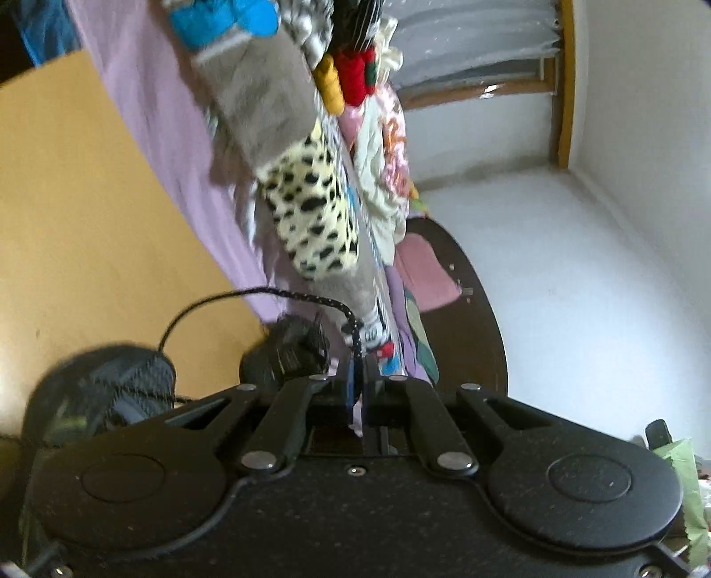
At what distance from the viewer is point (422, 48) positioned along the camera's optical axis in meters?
1.774

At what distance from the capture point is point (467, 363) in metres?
1.589

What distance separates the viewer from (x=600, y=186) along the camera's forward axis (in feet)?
7.235

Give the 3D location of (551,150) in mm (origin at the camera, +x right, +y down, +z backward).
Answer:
(1829, -1274, -2536)

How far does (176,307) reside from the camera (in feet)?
1.139

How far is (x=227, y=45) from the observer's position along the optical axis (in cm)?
30.6

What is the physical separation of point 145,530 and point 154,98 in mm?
457

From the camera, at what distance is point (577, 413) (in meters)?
1.348

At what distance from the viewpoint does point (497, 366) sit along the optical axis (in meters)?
1.590

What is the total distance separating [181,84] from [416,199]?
224.6 centimetres

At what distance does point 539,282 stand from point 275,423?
2.179m

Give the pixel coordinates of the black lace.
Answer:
[260, 291]

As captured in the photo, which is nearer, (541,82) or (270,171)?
(270,171)

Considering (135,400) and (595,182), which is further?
(595,182)

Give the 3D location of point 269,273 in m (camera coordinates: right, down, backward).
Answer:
(-0.169, -0.025, -0.624)

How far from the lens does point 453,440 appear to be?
6.9cm

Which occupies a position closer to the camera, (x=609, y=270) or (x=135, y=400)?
(x=135, y=400)

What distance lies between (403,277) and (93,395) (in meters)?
1.709
